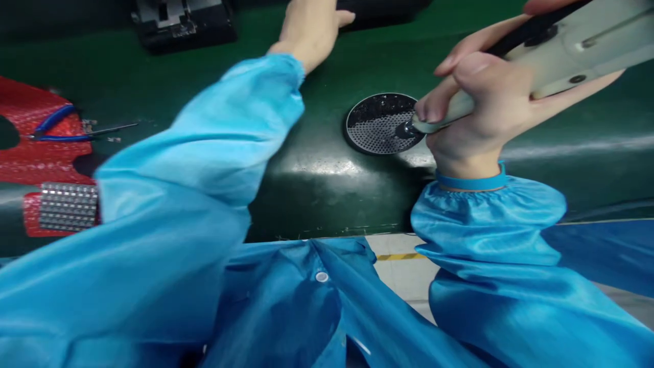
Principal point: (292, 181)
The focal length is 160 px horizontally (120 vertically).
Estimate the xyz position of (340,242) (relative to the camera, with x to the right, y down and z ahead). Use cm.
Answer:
(11.6, 19.4, 38.5)

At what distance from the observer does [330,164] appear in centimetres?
25.7

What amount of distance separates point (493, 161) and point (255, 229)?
309 millimetres

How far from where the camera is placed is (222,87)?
0.384 ft

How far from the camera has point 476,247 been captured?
0.184m

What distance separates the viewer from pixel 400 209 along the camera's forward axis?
0.824ft

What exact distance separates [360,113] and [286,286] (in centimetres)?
34.9

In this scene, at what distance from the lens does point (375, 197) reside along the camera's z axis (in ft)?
0.828

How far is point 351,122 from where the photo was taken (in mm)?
240

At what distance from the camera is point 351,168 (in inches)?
10.01

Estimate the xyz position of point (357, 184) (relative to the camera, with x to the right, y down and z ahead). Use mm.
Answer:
(103, 5, 254)

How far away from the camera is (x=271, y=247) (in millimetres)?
344

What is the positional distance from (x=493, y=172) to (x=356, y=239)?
0.350 m

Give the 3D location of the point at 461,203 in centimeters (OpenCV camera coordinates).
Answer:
(19.6, 3.2, 18.6)

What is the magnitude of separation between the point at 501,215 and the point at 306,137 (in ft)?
0.838

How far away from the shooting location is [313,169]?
0.259 metres
